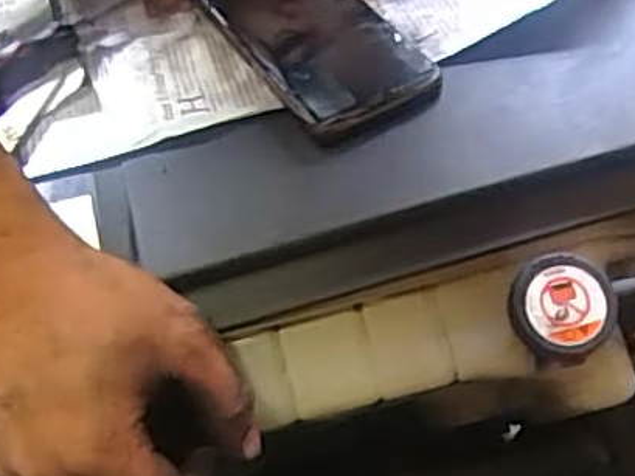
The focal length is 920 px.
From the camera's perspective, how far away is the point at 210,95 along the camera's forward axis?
49.8 centimetres

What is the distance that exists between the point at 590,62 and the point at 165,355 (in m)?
0.27

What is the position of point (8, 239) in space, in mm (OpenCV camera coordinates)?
(-129, 0, 388)

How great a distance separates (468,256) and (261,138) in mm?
123

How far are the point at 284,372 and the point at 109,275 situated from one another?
9.9cm

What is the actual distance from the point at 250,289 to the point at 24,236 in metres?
0.12

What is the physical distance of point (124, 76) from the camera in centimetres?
51.6

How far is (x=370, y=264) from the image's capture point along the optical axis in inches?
18.43

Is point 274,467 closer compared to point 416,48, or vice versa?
point 416,48

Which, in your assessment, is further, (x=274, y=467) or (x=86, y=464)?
(x=274, y=467)

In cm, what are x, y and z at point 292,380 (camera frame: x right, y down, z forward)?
(-1.2, 6.8, 44.3)

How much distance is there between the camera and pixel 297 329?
45.0 centimetres

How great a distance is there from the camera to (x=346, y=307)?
45.4 centimetres

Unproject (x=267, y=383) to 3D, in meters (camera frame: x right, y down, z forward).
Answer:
(-0.024, 0.069, 0.443)

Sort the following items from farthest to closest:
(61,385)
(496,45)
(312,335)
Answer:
1. (496,45)
2. (312,335)
3. (61,385)

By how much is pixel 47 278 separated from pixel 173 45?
18.6cm

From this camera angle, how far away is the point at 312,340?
0.45 meters

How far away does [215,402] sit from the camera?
15.83 inches

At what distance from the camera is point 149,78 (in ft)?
1.67

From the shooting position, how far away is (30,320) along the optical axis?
38.3 cm

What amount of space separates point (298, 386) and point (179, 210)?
0.343 feet

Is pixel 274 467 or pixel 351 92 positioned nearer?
pixel 351 92

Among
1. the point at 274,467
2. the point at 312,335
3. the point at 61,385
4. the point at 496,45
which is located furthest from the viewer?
the point at 274,467
